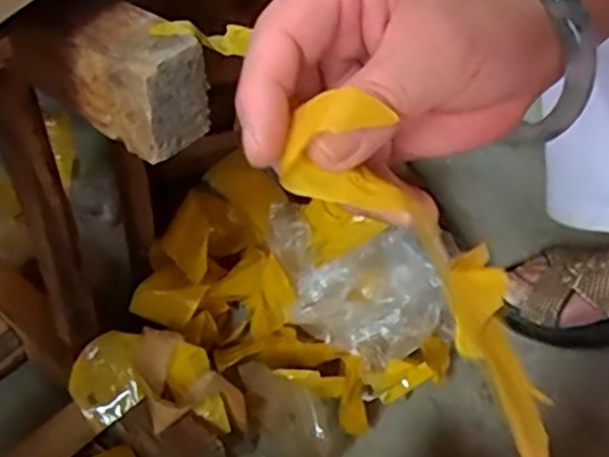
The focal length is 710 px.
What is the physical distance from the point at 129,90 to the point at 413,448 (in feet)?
1.39

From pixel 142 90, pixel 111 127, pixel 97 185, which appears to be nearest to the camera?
pixel 142 90

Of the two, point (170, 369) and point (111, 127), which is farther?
point (170, 369)

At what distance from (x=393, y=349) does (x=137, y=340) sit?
7.94 inches

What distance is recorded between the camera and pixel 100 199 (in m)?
0.79

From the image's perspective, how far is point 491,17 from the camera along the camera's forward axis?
0.21 metres

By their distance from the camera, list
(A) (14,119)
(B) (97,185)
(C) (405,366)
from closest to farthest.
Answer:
(A) (14,119) → (C) (405,366) → (B) (97,185)

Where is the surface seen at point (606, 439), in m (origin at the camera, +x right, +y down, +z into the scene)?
(0.264, 0.185, 0.642)

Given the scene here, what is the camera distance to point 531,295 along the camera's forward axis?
2.181ft

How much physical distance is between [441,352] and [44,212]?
0.34 meters

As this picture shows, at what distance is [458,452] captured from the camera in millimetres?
601

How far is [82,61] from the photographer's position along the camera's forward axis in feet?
0.99

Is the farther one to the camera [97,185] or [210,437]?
[97,185]

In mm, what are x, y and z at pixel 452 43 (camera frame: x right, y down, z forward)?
(43, -54, 206)

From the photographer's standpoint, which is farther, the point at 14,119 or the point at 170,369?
the point at 170,369

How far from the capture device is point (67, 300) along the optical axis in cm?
52.4

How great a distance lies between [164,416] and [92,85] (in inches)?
12.30

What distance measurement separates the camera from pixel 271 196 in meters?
0.67

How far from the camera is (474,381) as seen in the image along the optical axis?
2.084 ft

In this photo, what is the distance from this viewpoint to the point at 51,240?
46.9 cm

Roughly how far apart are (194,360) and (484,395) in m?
0.25

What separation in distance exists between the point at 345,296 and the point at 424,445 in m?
0.15

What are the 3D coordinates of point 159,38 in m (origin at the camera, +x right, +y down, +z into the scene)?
(-0.063, -0.082, 0.300)
